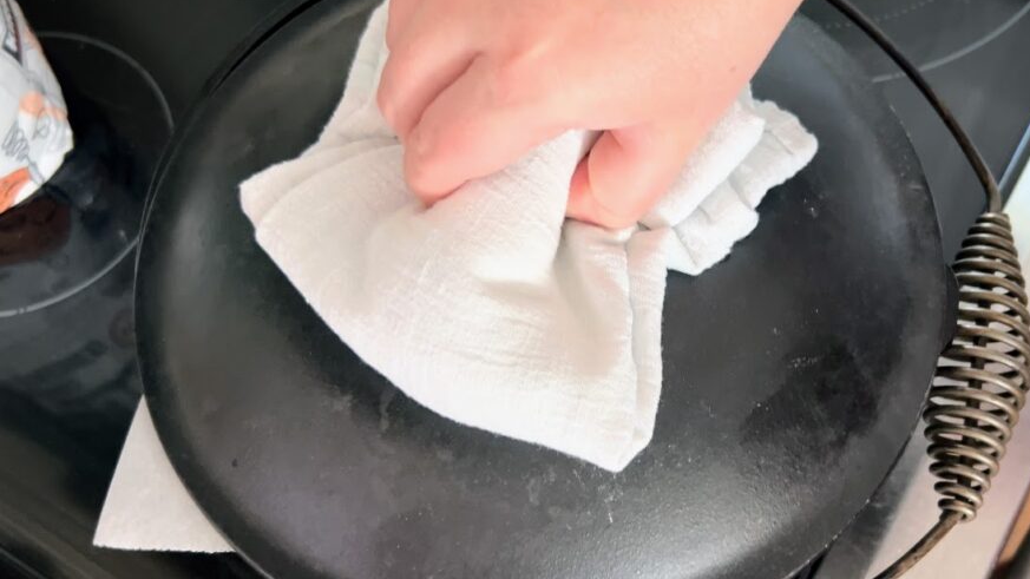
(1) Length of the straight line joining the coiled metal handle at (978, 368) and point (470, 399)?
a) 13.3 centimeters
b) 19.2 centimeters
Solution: b
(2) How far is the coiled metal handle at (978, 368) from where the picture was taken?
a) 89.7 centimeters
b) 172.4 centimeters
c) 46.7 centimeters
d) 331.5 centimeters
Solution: c
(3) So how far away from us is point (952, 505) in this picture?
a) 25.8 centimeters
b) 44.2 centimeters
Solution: b
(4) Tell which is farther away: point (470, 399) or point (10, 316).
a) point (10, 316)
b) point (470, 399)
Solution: a
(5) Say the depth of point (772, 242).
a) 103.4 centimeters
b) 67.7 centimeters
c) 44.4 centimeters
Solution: c
